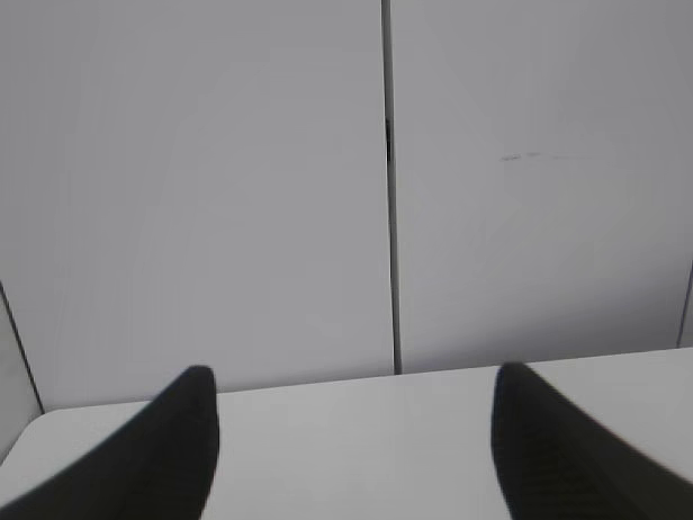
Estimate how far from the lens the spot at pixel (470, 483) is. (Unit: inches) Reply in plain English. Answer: From where the picture was taken, the spot at pixel (470, 483) is about 18.6 in away.
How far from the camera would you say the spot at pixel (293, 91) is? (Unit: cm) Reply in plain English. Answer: The estimated depth of the spot at pixel (293, 91) from the camera is 50.3 cm.
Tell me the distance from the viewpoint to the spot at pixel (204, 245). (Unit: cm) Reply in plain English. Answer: The spot at pixel (204, 245) sits 55.3 cm from the camera.
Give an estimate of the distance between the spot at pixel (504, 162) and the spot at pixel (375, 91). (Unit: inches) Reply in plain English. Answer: Taking depth into account, the spot at pixel (504, 162) and the spot at pixel (375, 91) are 5.9 in apart.
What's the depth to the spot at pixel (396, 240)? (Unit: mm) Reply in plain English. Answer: In camera coordinates, the spot at pixel (396, 240) has a depth of 573 mm.
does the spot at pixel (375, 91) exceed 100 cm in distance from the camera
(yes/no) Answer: no
